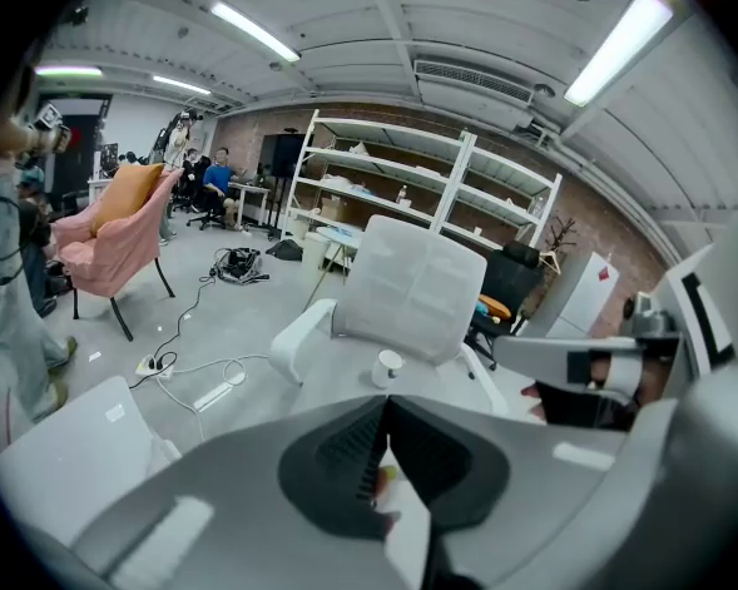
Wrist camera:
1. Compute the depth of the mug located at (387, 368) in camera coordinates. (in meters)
Roughly 0.467 meters
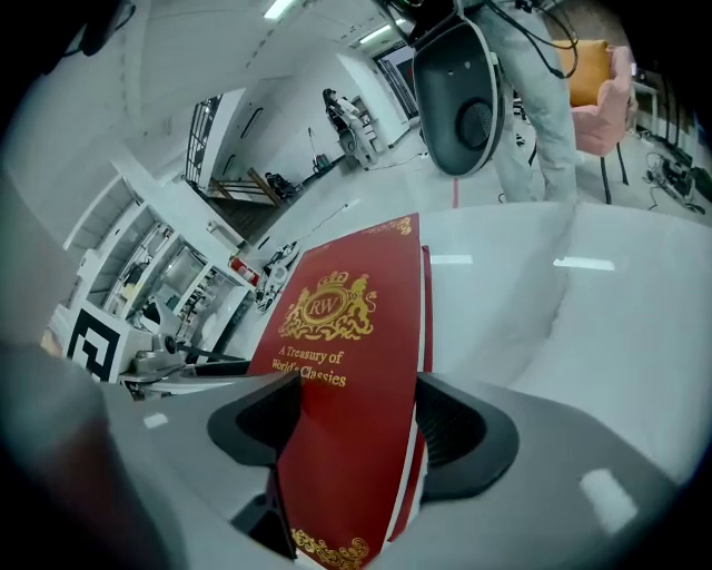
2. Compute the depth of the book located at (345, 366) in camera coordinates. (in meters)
Roughly 0.107 meters
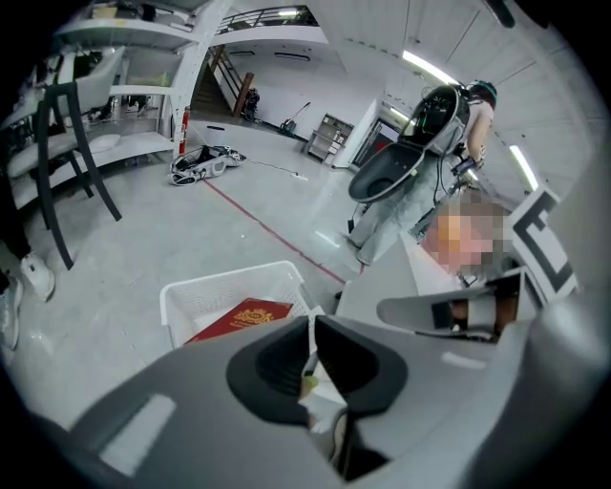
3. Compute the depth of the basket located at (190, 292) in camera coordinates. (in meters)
Roughly 0.277 meters
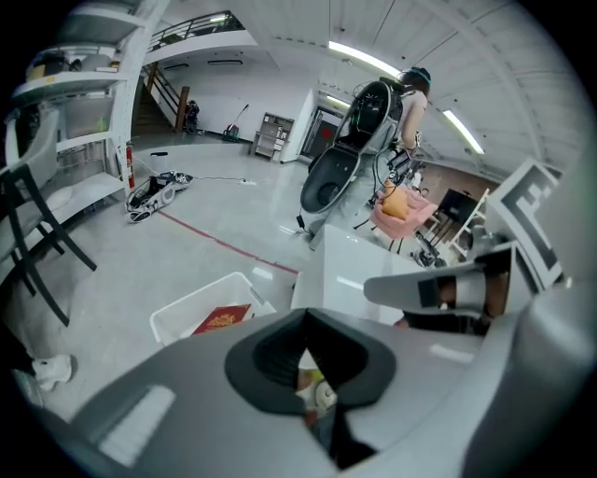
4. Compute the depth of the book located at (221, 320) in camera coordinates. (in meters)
Roughly 0.409 meters
